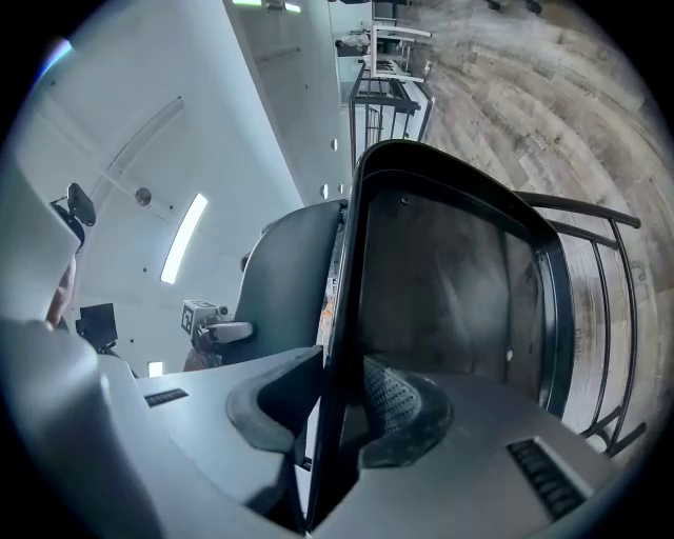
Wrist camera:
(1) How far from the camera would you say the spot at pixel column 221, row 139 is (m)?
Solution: 1.845 meters
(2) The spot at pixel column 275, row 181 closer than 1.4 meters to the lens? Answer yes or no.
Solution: no
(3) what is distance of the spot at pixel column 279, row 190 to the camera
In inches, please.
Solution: 117.5 inches
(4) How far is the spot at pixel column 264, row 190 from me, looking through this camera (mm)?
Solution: 2989 millimeters
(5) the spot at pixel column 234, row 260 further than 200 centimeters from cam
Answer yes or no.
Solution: yes
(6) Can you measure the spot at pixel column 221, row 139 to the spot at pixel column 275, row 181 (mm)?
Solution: 1252 millimeters
